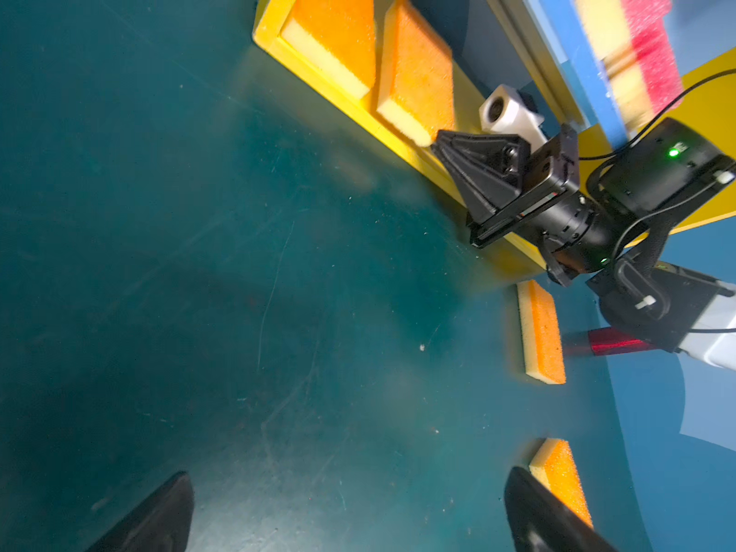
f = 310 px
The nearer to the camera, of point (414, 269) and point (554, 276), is point (414, 269).
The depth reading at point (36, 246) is 109 millimeters.
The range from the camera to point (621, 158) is 286 millimeters.
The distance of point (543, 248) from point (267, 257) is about 245 millimeters.
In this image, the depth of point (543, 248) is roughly 292 millimeters.
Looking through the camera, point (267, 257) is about 175 millimeters away.
